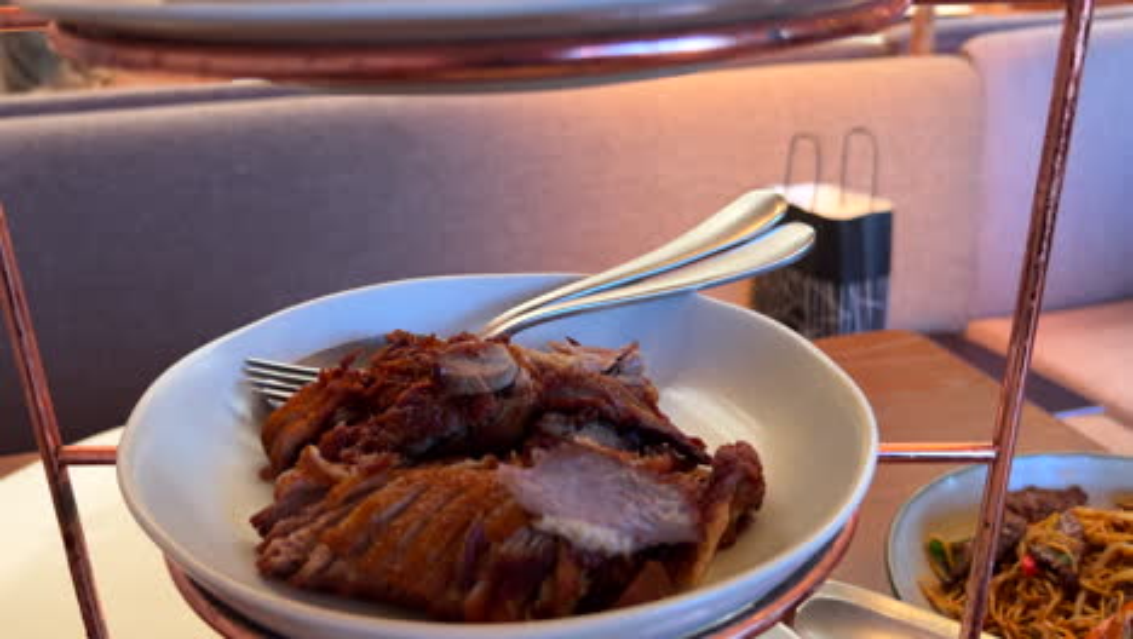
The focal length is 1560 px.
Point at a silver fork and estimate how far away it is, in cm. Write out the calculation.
Position in the image: (633, 279)
Edge pixels: (255, 386), (807, 226)
Size in pixels = sqrt((807 - 255)^2 + (386 - 226)^2) = 575 px
True size: about 18.5 cm
Depth = focal length * true size / size in pixels = 1560 * 18.5 / 575 = 50.2 cm
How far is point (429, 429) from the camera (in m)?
0.431
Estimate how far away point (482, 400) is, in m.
0.435
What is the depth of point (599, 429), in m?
0.440
